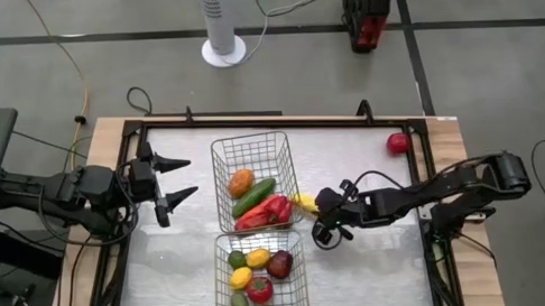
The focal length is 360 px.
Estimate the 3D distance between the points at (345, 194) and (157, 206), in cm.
49.2
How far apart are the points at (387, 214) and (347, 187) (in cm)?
18.8
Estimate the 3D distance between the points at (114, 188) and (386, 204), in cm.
56.4
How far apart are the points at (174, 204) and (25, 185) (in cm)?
30.0
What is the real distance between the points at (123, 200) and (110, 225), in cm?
23.0
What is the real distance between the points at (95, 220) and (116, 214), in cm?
5.1
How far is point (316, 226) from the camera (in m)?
0.911
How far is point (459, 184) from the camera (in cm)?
68.9
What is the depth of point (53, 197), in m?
0.704
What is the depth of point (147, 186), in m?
0.704
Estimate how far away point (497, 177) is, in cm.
69.5
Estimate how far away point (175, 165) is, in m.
0.788
